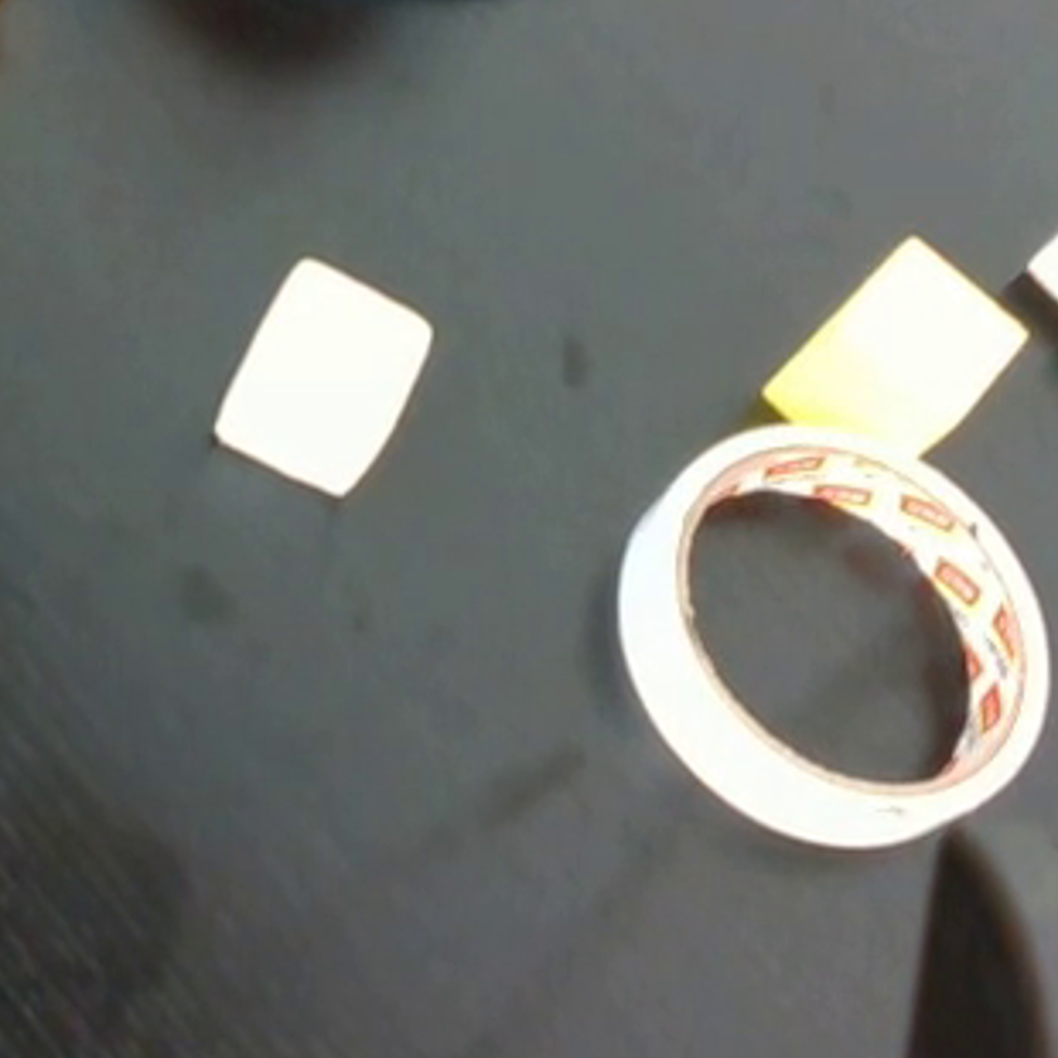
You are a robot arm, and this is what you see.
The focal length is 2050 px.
Could you tell me whether the tape roll seen at (x=851, y=472) would fit into a gap 16 centimeters wide? Yes or no?
Yes
Could you estimate how far the tape roll seen at (x=851, y=472) is from the camera?
49.7 centimeters
